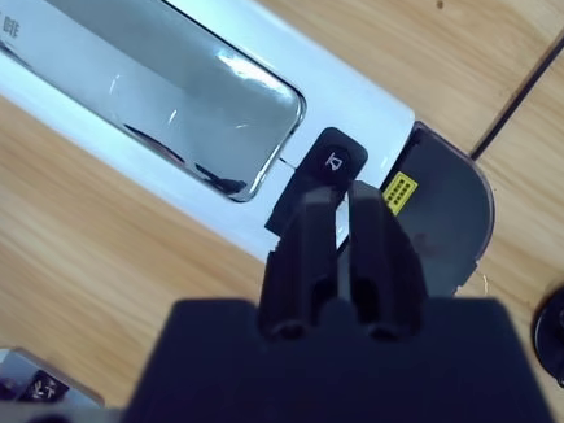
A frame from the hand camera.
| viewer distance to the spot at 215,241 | 389mm |
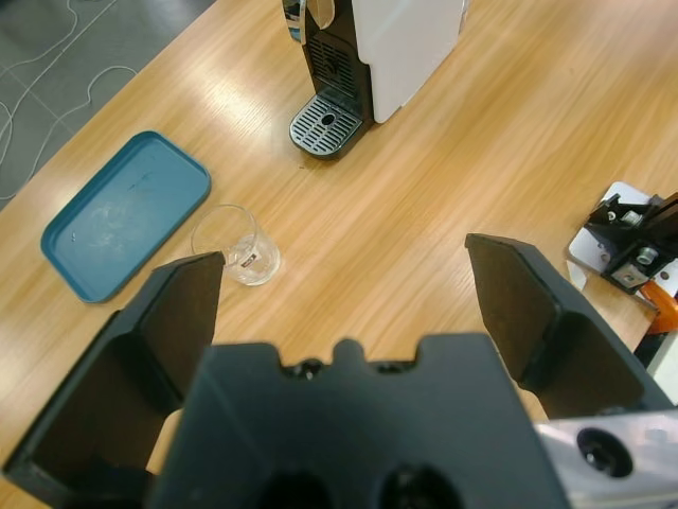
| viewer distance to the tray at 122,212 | 450mm |
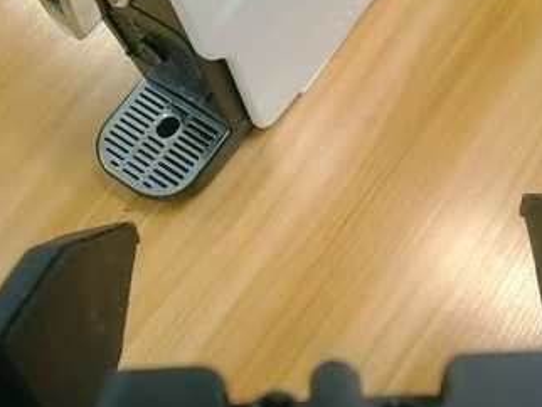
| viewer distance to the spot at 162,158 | 377mm |
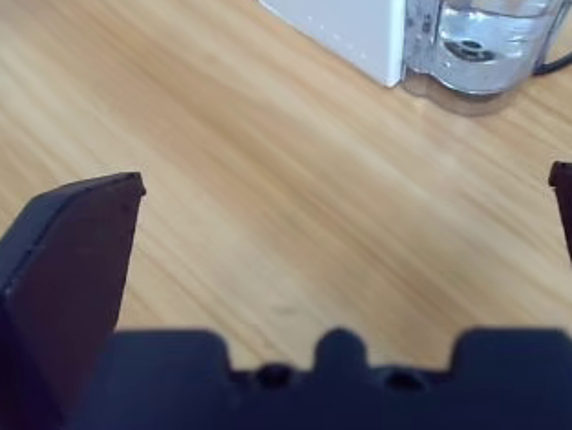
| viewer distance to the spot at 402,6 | 283mm |
